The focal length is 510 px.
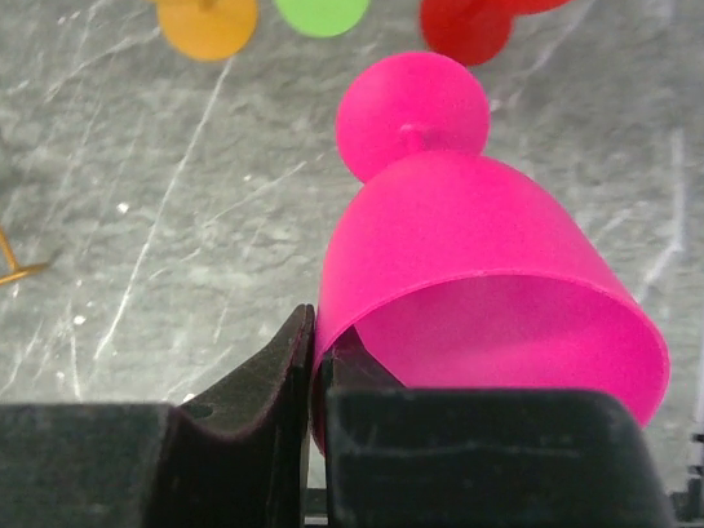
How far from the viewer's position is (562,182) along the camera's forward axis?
412mm

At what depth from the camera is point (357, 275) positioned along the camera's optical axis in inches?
4.33

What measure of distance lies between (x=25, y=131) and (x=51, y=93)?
34 mm

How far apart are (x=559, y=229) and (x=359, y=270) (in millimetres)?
45

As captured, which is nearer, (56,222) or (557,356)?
(557,356)

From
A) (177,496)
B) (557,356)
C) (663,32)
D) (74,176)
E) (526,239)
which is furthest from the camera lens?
(663,32)

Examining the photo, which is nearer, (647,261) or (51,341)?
(51,341)

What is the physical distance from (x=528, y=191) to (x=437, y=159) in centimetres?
2.7

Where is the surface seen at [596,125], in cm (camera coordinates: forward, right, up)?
(40.9, 19.7, 11.2)

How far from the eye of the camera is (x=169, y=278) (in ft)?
1.291

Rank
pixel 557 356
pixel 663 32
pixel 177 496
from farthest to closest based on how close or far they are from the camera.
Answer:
pixel 663 32, pixel 557 356, pixel 177 496

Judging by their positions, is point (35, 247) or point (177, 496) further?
point (35, 247)

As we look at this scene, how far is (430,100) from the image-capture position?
0.224m

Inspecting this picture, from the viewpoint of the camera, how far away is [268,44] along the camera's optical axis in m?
0.383

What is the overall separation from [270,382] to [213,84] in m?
0.346

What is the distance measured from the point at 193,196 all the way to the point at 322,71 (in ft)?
0.455

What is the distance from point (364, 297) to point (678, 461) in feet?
1.553

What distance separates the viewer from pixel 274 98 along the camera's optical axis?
38.7 centimetres

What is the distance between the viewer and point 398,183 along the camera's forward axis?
0.435ft

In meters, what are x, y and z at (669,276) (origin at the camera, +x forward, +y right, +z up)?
(0.427, 0.267, -0.011)

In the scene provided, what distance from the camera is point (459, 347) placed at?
6.51 inches

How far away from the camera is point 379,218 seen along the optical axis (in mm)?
124

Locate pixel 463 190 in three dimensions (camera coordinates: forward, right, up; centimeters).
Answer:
(12.2, 2.7, 1.8)
